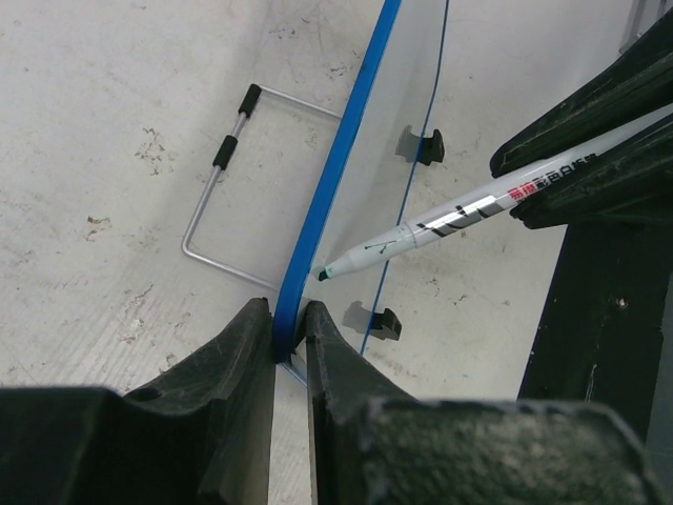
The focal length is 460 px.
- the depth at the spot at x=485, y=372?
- 37.8 centimetres
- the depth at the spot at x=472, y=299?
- 39.2 centimetres
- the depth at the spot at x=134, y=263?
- 30.2 centimetres
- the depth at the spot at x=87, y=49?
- 32.8 centimetres
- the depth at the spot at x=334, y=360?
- 9.4 centimetres
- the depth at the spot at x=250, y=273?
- 32.9 centimetres
